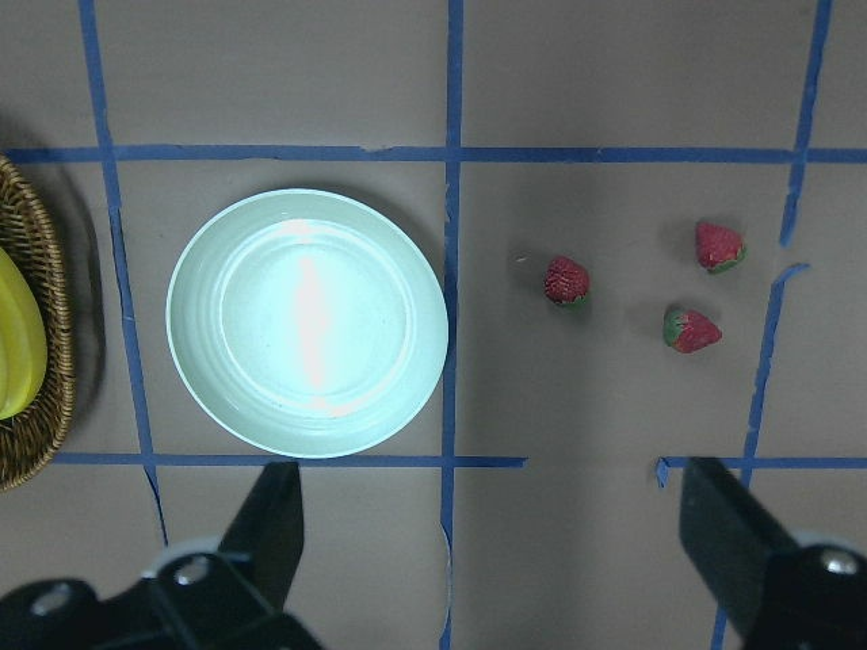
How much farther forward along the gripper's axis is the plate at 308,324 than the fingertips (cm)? 30.1 cm
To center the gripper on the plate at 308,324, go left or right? left
